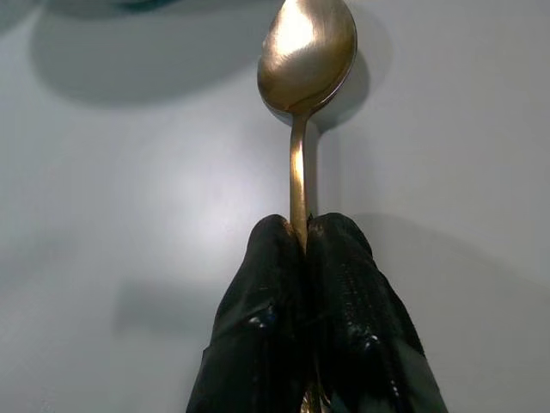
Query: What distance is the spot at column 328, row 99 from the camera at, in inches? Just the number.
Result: 4.5
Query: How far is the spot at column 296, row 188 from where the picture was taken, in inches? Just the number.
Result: 4.3
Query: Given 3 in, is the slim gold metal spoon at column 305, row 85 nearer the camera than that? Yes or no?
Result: No
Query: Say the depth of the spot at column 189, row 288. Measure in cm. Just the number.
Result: 11.2
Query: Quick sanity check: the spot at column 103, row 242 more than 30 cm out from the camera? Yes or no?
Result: No
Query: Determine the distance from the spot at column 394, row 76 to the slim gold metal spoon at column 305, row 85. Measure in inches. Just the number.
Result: 1.5
